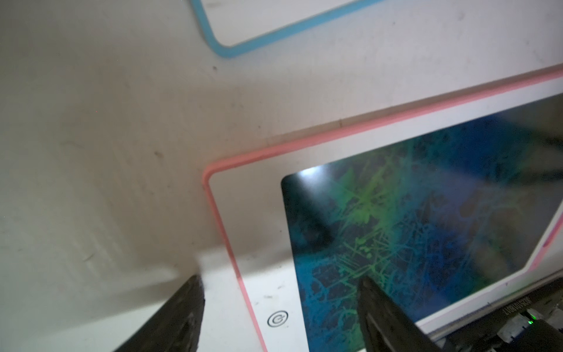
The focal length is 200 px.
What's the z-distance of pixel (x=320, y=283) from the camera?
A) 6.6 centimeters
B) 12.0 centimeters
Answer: B
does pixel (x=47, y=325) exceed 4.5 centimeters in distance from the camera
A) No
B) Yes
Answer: B
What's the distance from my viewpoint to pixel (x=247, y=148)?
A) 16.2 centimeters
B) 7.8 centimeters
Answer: B
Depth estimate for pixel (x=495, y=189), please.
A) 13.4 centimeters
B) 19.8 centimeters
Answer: A
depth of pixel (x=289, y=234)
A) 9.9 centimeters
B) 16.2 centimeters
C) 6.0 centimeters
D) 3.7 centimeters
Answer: A
